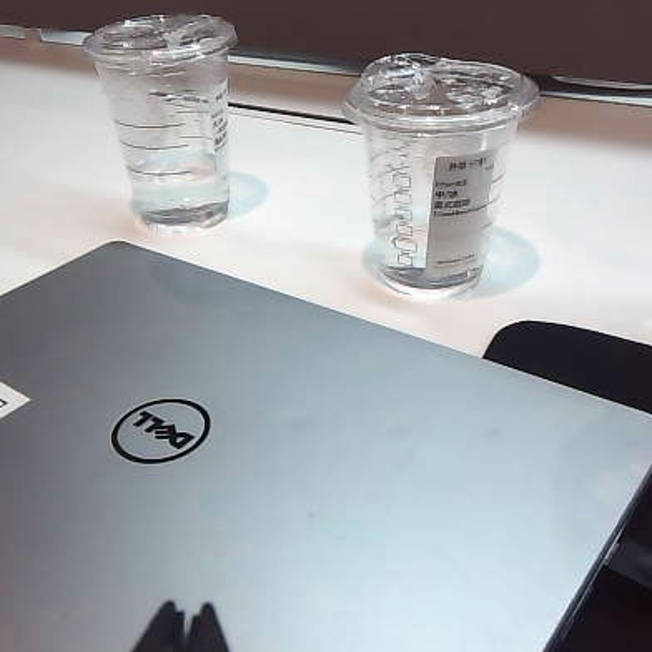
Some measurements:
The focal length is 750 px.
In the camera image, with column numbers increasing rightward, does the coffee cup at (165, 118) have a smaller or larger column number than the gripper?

Smaller

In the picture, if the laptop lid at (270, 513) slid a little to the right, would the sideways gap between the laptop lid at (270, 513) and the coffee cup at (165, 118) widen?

Yes

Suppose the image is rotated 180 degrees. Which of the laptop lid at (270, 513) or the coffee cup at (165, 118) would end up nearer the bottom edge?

The coffee cup

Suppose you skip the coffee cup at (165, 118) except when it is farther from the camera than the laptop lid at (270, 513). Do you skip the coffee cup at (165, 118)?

No

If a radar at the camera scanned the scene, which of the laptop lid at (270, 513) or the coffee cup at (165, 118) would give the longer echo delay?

The coffee cup

